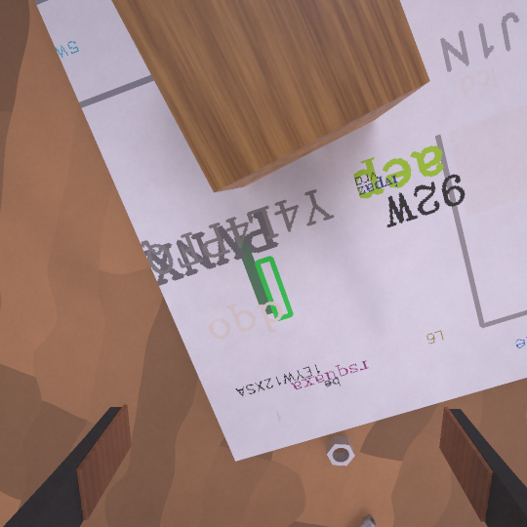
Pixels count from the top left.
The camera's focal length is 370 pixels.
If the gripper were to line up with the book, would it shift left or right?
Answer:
right
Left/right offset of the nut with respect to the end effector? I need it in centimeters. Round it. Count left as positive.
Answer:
-2
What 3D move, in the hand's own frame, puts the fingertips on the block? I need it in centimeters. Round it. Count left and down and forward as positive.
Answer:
[0, -9, -2]
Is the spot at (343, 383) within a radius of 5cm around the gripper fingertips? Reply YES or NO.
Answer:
YES
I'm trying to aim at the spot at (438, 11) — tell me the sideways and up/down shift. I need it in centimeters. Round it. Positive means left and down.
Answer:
[-4, -12]
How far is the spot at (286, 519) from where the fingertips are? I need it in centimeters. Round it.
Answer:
8
